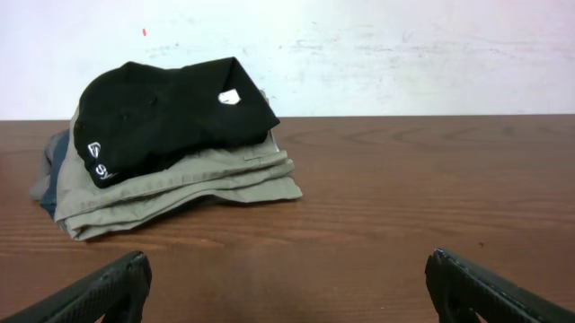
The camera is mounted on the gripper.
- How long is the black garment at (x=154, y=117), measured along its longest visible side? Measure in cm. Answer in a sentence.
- The object referred to as the black garment at (x=154, y=117) is roughly 23.0 centimeters long.
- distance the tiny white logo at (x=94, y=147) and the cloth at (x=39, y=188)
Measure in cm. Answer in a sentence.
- The segment joining the tiny white logo at (x=94, y=147) and the cloth at (x=39, y=188) has a length of 14.5 centimeters.
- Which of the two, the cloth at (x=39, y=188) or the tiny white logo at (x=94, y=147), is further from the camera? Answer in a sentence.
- Of the cloth at (x=39, y=188) and the tiny white logo at (x=94, y=147), the one farther from the camera is the cloth.
